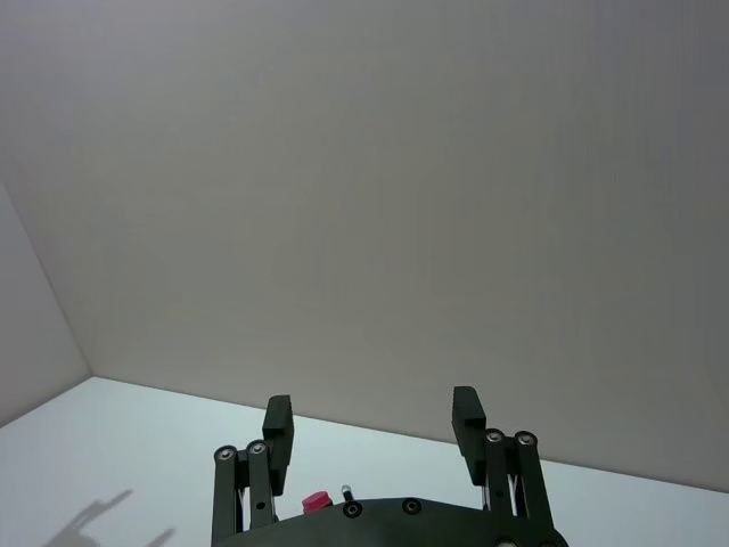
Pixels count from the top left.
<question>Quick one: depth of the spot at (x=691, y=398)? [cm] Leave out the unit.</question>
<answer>33.4</answer>
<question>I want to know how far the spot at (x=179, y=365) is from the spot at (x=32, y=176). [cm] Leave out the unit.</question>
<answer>35.7</answer>
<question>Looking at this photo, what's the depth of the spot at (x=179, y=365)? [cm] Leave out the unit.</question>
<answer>68.0</answer>
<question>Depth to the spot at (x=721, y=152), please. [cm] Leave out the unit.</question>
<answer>26.7</answer>
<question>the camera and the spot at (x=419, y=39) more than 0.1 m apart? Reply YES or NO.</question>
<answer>YES</answer>
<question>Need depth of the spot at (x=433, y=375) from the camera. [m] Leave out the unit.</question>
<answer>0.443</answer>
